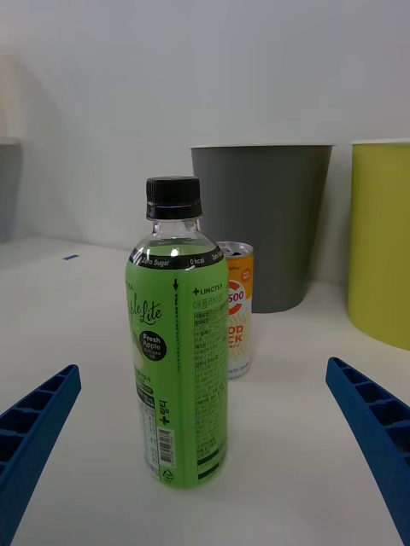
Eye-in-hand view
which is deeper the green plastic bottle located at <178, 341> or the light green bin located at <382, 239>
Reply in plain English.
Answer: Of the two, the green plastic bottle located at <178, 341> and the light green bin located at <382, 239>, the farther is the light green bin.
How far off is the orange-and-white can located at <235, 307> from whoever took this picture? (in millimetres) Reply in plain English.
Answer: The orange-and-white can located at <235, 307> appears at a camera distance of 315 mm.
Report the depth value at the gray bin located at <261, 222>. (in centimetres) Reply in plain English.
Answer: In camera coordinates, the gray bin located at <261, 222> has a depth of 42.7 cm.
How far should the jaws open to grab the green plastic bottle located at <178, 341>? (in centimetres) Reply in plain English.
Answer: Side to side, the width of the green plastic bottle located at <178, 341> is about 5.8 cm.
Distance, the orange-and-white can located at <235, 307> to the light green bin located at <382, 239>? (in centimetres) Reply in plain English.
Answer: Straight-line distance, the orange-and-white can located at <235, 307> to the light green bin located at <382, 239>: 18.6 cm.
